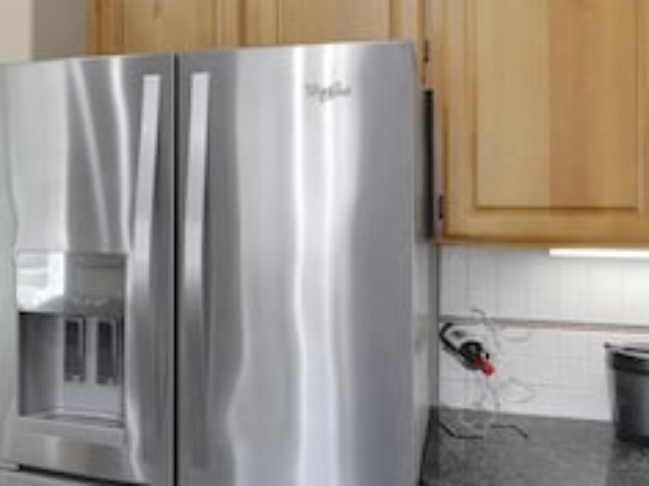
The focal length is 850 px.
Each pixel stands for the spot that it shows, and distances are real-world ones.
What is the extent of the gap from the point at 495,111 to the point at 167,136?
2.78 feet

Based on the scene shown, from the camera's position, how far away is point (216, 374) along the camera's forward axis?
69.9 inches

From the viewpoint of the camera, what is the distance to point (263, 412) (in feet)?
5.80

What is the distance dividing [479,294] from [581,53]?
29.6 inches

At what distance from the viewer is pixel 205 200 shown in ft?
5.75

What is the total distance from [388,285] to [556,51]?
0.80 m

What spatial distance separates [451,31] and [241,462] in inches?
45.7

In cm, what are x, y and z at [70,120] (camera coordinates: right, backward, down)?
(-56, -180, -27)

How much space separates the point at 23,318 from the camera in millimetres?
1888

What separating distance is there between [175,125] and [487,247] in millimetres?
1074

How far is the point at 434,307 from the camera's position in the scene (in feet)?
8.15

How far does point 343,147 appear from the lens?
1.72m

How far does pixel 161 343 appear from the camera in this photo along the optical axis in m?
1.78

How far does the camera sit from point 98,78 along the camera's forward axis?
5.85ft

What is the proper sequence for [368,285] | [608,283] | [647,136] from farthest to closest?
[608,283], [647,136], [368,285]

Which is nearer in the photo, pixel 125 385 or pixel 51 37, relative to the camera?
pixel 125 385

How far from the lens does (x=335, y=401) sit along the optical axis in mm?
1750

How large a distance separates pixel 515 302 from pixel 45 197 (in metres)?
1.38

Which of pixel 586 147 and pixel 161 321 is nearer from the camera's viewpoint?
pixel 161 321

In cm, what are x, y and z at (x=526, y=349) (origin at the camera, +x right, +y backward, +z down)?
(54, -257, 29)

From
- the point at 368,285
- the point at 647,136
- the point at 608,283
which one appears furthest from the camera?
the point at 608,283

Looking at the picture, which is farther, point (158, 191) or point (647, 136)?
point (647, 136)

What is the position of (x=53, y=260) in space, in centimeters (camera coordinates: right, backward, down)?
(-61, -183, 4)
